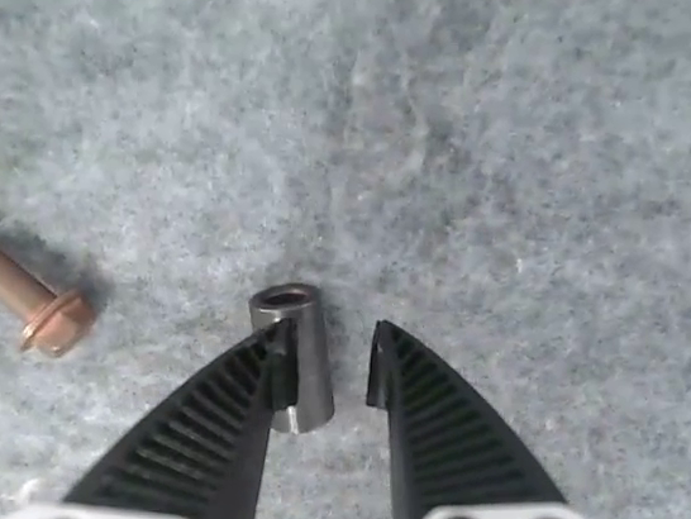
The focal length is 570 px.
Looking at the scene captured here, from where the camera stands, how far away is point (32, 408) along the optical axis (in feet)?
0.550

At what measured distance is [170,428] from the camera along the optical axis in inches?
3.70

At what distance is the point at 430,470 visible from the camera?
0.088 metres

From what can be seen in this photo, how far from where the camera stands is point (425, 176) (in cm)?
14.2

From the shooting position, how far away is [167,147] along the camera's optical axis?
14.2 centimetres

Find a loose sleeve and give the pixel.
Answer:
(313, 374)

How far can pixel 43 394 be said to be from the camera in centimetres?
16.6

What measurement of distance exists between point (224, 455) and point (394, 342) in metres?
0.043

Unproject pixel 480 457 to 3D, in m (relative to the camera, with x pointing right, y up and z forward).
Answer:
(0.020, -0.030, 0.089)

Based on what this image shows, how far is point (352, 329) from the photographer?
0.511ft

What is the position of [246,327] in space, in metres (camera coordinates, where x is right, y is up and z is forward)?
(-0.027, -0.019, 0.157)

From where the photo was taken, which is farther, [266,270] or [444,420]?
[266,270]

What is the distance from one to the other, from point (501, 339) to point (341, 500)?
6.9cm

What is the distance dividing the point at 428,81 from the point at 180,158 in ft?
0.210

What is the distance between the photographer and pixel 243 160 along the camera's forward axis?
0.467 ft

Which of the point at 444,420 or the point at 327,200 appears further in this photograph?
the point at 327,200

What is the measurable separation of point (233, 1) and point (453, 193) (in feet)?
0.227
